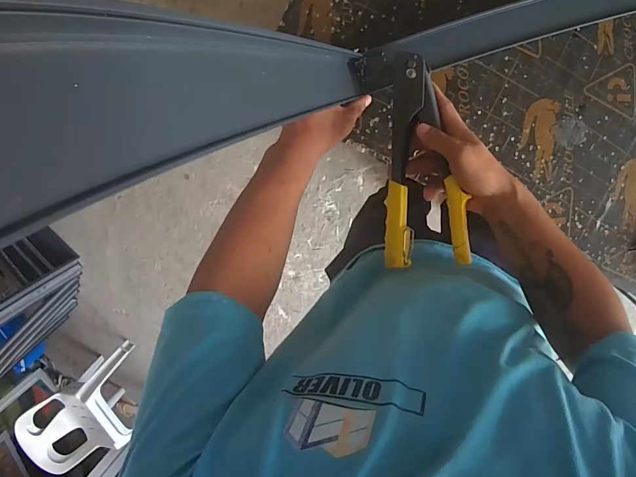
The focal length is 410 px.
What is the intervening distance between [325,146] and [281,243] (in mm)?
127

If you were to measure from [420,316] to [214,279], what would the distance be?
7.14 inches

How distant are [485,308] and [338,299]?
0.17 m

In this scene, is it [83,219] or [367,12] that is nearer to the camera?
[367,12]

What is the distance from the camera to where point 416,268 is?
43.8cm

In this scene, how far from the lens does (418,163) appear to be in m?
0.45

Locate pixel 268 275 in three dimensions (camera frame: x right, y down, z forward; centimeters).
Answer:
(-4.7, 3.6, 38.5)

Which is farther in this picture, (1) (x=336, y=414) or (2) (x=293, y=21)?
(2) (x=293, y=21)

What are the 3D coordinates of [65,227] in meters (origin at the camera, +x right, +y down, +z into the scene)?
(-1.333, -0.005, 1.830)

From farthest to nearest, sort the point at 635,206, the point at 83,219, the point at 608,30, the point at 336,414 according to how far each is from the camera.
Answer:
the point at 83,219
the point at 635,206
the point at 608,30
the point at 336,414

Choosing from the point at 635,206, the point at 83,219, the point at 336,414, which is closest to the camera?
the point at 336,414

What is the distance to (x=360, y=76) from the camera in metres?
0.46

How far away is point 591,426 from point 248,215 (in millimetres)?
335

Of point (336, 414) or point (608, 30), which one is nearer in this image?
point (336, 414)

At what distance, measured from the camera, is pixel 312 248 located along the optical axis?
1448 millimetres

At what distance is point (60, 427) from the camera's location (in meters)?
1.68

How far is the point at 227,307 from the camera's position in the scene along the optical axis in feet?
1.10

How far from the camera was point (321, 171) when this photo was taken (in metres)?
1.35

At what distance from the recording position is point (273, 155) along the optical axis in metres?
0.45

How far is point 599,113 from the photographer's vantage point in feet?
1.37

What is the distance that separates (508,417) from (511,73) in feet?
1.34

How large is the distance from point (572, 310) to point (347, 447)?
26.5 cm

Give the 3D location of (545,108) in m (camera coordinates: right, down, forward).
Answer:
(0.290, -0.161, 0.438)
